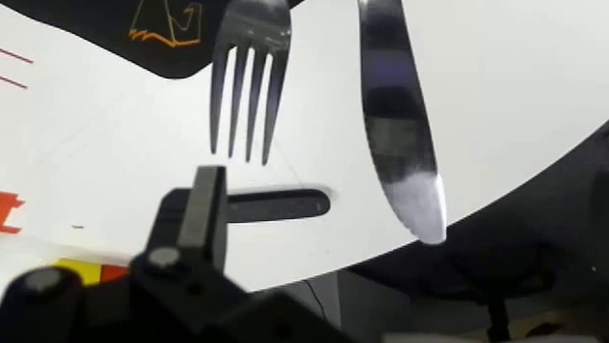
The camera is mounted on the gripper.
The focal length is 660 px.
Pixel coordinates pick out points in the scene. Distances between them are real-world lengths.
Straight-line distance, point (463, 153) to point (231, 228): 25.5 centimeters.
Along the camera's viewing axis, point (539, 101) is 51.9 centimeters out.
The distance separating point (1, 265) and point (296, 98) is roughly 46.6 centimeters.
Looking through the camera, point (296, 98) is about 49.6 centimeters away.
